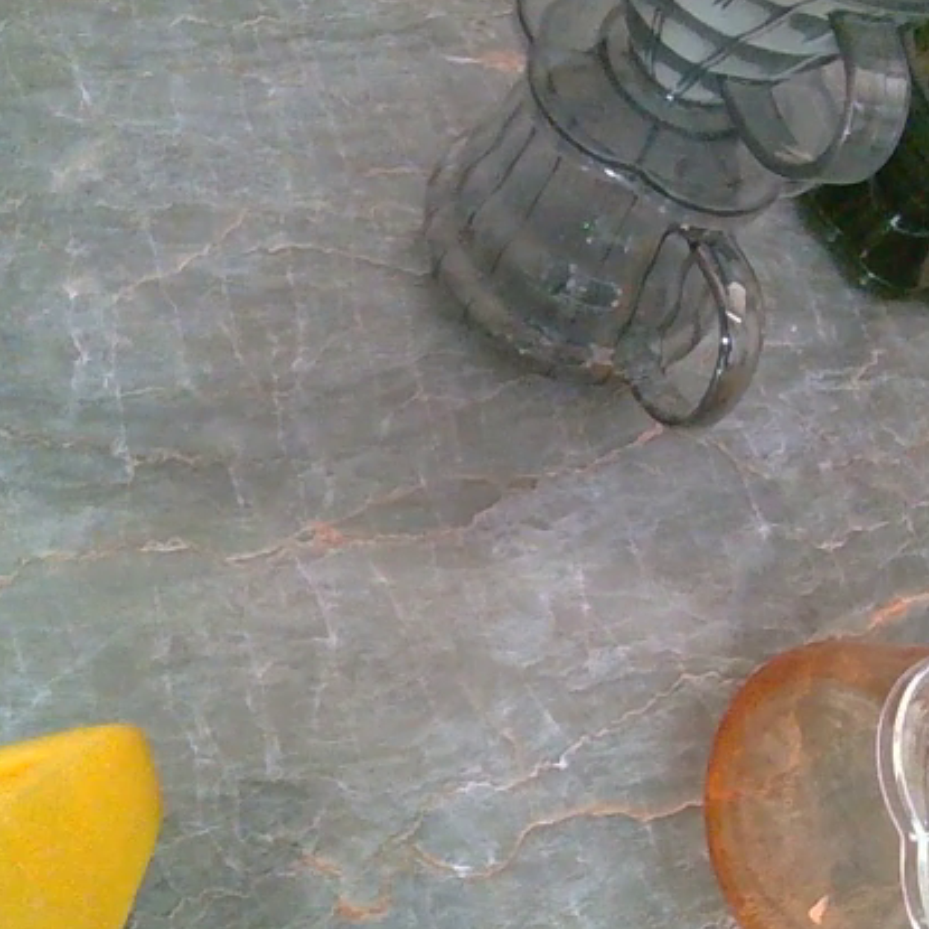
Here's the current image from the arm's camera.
Suppose the image is mirrored top-to-bottom; is the grey dripper seen at (742, 16) then positioned higher in it than the grey ribbed carafe seen at (562, 240)?
a) yes
b) no
b
If you scatter-plot the objects' pixel coordinates on matplotlib's default y-up axes without inverting them, which of the grey ribbed carafe seen at (562, 240) or the grey dripper seen at (742, 16) is plotted lower?
a) the grey ribbed carafe
b) the grey dripper
b
If the grey dripper seen at (742, 16) slid sideways at a constant speed, which way, left or right, would get it out of the photo sooner?
a) right
b) left
a
Does nudging the grey dripper seen at (742, 16) toward the left edge of the picture mean closing in on the grey ribbed carafe seen at (562, 240) sideways?
a) yes
b) no
a
